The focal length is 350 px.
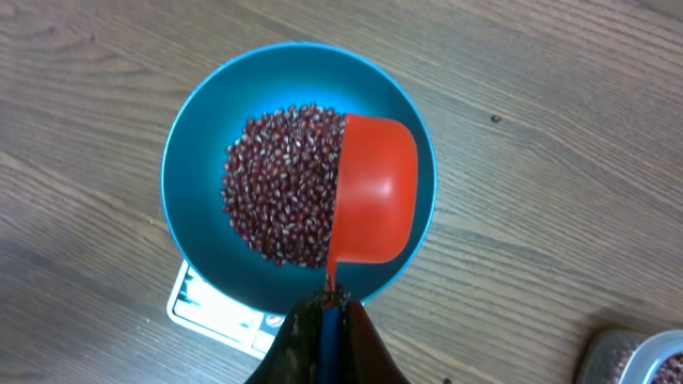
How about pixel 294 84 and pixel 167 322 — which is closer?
pixel 294 84

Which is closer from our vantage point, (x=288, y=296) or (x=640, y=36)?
(x=288, y=296)

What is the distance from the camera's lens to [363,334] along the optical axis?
0.071 m

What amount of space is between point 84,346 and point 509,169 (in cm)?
41.0

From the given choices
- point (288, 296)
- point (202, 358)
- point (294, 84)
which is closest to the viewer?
point (288, 296)

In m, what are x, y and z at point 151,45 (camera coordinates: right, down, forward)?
(-0.171, -0.133, 0.314)

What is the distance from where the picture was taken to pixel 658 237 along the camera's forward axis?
1.022 ft

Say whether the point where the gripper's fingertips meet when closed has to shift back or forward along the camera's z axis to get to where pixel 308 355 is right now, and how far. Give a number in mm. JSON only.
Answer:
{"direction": "back", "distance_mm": 30}

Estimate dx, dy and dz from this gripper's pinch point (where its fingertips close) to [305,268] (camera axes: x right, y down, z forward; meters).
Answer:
(-0.025, 0.024, 0.167)

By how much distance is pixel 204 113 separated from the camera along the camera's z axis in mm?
226

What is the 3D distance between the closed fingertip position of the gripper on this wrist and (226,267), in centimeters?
15.5

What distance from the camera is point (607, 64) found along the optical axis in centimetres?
31.8

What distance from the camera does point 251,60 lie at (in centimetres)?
21.4

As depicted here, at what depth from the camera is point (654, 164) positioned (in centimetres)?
31.4

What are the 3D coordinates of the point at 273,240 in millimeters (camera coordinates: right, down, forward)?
(-48, 37, 258)

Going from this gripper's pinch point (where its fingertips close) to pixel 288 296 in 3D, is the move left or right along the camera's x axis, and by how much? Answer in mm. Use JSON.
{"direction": "left", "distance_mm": 33}

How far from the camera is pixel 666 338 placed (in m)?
0.241

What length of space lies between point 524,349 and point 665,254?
0.508 ft

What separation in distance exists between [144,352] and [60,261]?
0.110 meters

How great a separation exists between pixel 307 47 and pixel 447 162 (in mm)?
167

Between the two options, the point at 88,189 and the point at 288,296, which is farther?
the point at 88,189

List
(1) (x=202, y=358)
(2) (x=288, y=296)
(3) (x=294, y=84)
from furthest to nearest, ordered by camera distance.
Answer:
(1) (x=202, y=358)
(3) (x=294, y=84)
(2) (x=288, y=296)

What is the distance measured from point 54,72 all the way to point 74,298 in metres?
0.205

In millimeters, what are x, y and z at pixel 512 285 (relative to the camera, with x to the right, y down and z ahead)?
(156, 85, 309)

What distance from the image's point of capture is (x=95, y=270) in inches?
12.01

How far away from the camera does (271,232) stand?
0.257 m

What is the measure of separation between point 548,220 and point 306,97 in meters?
0.240
